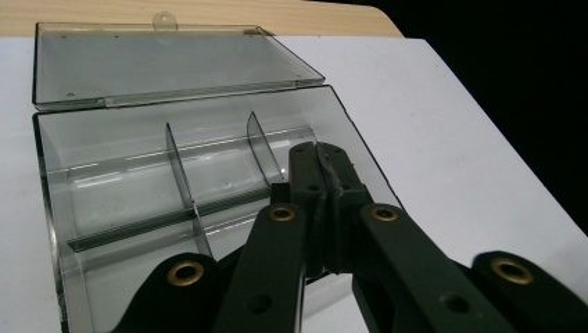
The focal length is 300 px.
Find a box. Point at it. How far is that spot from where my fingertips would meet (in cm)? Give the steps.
Where the fingertips would meet: pixel (321, 183), depth ~ 11.2 cm
Box: pixel (178, 106), depth ~ 18.7 cm
Forward = object depth - fingertip depth = 18.7 - 11.2 = 7.5 cm
Right of the fingertips ~ -8.2 cm
Down from the fingertips ~ -4.4 cm
Straight-line distance = sqrt(forward**2 + right**2 + down**2) = sqrt(7.5**2 + (-8.2)**2 + (-4.4)**2) = 12.0 cm
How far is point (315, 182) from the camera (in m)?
0.092
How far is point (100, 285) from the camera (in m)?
0.152
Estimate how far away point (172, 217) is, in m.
0.168
